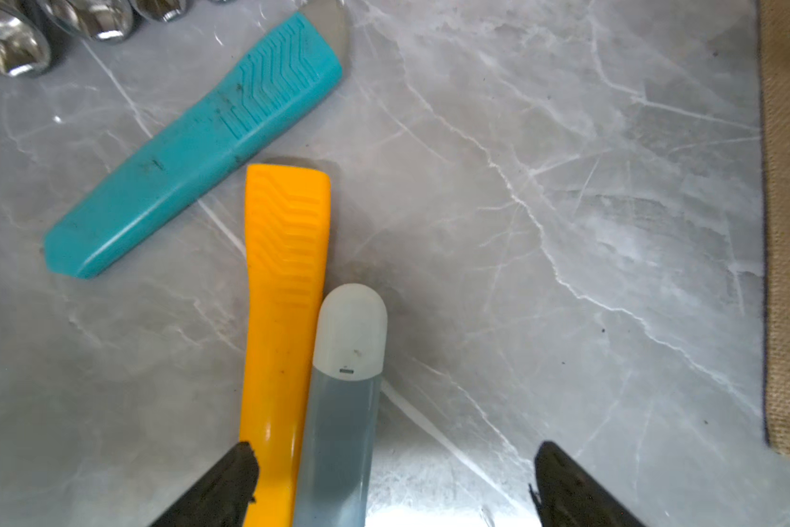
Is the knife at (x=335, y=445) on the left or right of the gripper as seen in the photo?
left
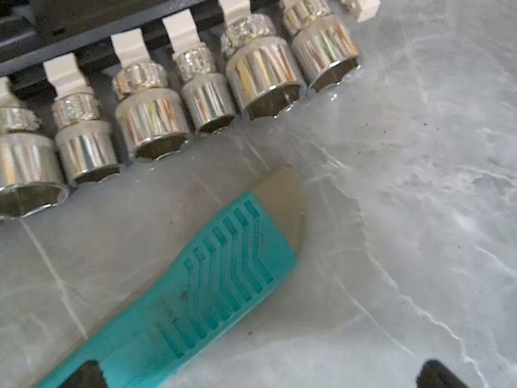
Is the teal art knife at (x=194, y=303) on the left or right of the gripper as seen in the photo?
left
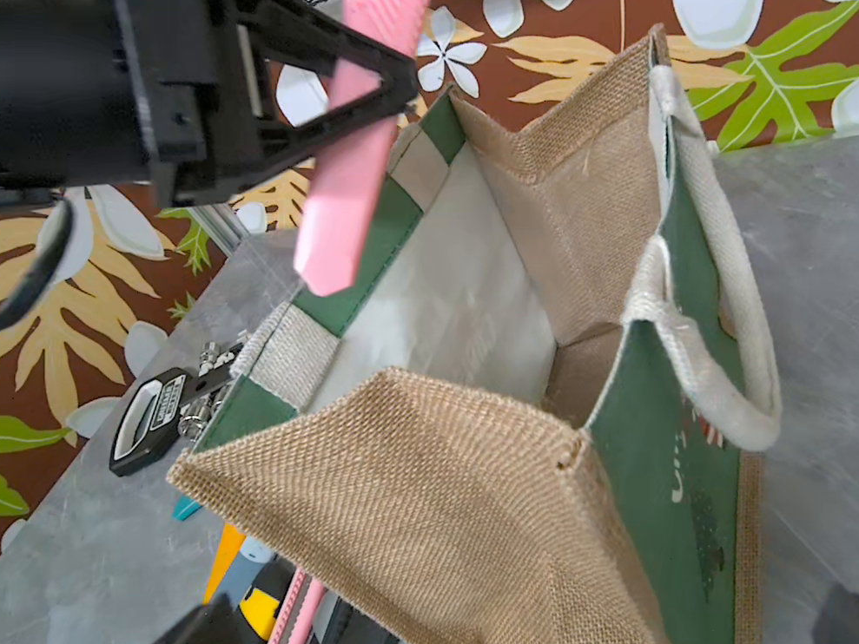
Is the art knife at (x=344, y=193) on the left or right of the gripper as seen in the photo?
left
